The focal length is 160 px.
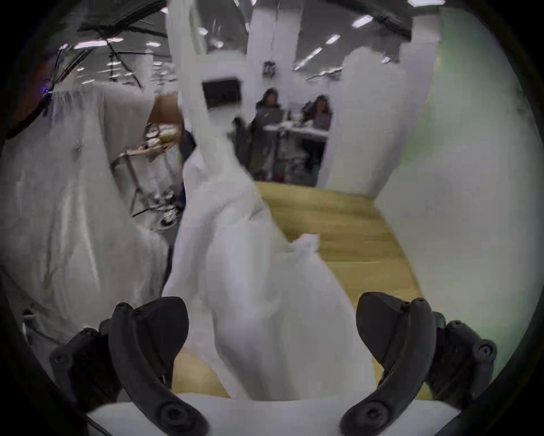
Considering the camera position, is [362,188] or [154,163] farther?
[154,163]

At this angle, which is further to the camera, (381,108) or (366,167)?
(366,167)

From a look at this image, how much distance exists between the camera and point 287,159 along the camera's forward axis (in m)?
2.500

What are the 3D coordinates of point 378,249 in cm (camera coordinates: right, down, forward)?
(39.4, 11.3, 50.5)

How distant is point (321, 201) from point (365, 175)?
0.889 feet

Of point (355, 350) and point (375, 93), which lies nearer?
point (355, 350)

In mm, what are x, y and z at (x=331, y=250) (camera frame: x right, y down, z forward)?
(189, 102, 483)

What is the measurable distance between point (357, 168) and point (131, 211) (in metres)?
1.867

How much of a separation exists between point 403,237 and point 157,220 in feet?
6.076

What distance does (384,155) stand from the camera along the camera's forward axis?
59.3cm

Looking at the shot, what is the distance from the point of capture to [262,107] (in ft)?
4.690

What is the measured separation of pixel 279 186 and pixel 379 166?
0.495m

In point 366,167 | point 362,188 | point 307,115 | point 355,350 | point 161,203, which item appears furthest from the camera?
point 307,115

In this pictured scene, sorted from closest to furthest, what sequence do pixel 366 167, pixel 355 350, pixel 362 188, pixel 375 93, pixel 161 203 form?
1. pixel 355 350
2. pixel 375 93
3. pixel 366 167
4. pixel 362 188
5. pixel 161 203

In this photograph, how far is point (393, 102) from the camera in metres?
0.419

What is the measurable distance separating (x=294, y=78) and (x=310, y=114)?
1761mm

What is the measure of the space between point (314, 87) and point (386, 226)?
3.728m

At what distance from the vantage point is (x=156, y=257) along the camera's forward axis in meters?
0.362

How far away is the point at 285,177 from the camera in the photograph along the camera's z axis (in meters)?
2.295

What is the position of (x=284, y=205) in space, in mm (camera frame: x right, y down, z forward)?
(50, -52, 621)

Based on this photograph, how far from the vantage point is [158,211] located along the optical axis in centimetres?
141.5

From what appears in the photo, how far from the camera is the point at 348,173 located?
672mm

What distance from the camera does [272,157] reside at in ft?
7.088
